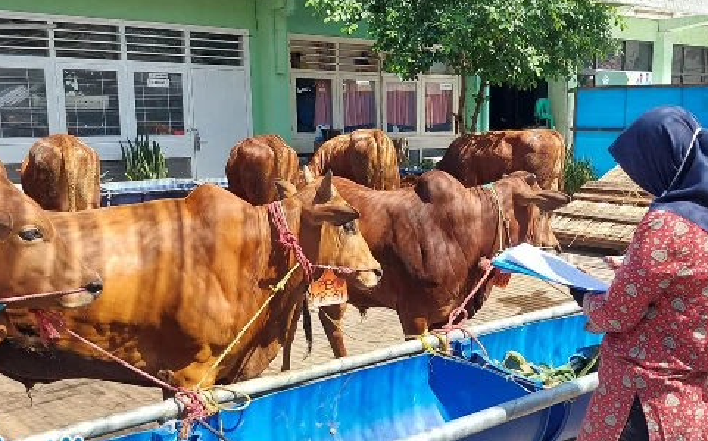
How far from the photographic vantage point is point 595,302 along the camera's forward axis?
2374mm

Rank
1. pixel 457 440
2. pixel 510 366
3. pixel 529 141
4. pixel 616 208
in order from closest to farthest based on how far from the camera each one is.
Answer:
pixel 457 440 < pixel 510 366 < pixel 529 141 < pixel 616 208

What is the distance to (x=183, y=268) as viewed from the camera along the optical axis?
133 inches

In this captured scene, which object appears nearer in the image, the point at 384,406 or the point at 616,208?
the point at 384,406

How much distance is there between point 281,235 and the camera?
349 cm

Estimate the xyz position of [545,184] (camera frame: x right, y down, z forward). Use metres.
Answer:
(1.94, -0.36, 7.96)

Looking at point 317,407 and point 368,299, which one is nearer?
point 317,407

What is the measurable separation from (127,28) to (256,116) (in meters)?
2.37

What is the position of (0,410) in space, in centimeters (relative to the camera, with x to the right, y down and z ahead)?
(-216, 117, 470)

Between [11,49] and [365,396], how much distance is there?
8.04m

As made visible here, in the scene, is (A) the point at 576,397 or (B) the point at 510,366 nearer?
(A) the point at 576,397

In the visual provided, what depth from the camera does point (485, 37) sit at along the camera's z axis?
855 centimetres

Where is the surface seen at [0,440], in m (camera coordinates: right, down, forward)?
(-1.14, 0.71, 2.47)

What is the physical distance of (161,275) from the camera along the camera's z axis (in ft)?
11.0

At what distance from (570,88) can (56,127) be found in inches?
376

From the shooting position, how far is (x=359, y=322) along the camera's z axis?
6907 mm

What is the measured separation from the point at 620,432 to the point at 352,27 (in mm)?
7190

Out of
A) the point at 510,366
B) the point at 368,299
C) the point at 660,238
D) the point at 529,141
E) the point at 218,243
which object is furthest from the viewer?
the point at 529,141

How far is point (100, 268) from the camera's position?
327cm

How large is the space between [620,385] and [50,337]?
2.14m

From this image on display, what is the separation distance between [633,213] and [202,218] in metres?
7.74

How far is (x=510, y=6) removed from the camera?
8.35 metres

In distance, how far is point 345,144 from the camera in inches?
281
